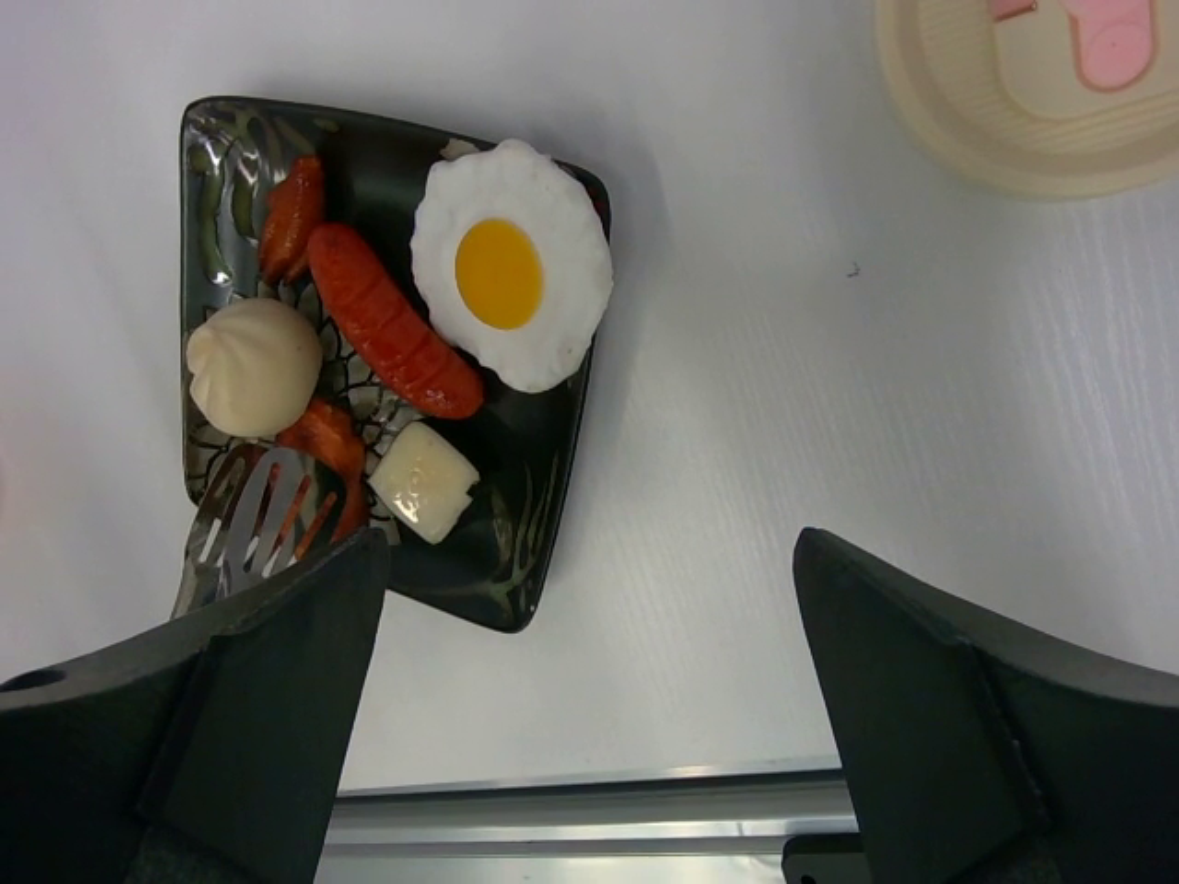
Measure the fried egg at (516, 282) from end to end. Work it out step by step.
Physical size ≈ 8.7 cm
Endpoints: (475, 153), (551, 387)
Apparent size = √((551 - 475)² + (387 - 153)²) = 246 px
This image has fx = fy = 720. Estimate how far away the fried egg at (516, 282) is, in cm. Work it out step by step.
Depth = focal length · physical size / apparent size = 720 · 8.7 / 246 = 25.5 cm
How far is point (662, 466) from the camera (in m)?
0.288
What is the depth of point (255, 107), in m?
0.279
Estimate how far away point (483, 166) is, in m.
0.251
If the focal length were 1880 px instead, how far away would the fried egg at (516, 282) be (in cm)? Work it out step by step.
Depth = focal length · physical size / apparent size = 1880 · 8.7 / 246 = 66.5 cm
